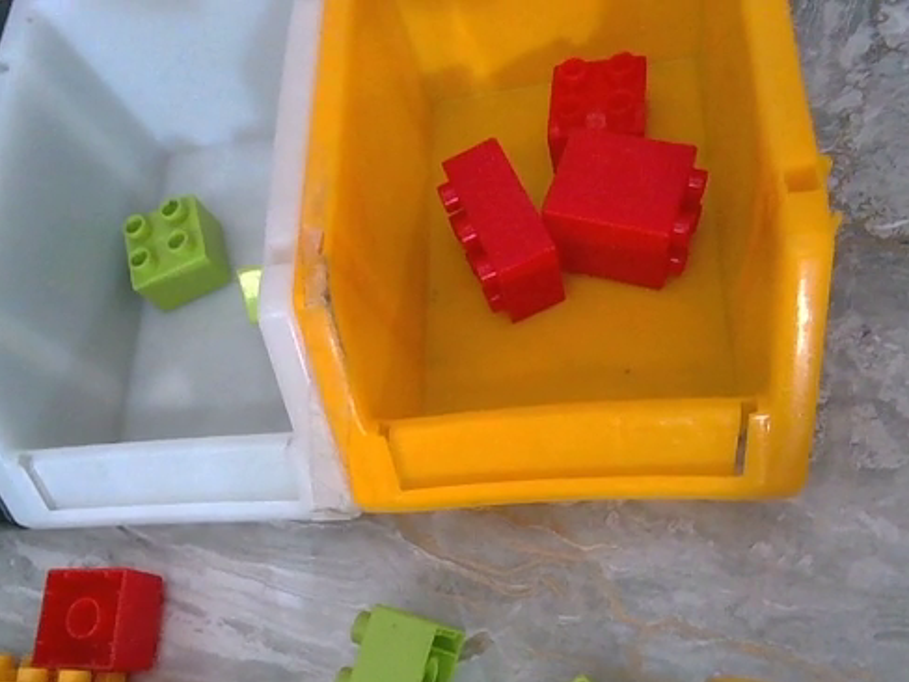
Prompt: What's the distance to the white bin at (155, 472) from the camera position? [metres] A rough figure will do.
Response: 0.22 m.

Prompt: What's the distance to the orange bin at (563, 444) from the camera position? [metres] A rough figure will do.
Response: 0.19 m.

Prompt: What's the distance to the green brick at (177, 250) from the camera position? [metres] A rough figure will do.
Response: 0.27 m.

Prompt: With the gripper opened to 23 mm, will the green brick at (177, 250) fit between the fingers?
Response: No.

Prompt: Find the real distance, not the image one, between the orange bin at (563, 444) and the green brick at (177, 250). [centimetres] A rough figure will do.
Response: 17 cm.

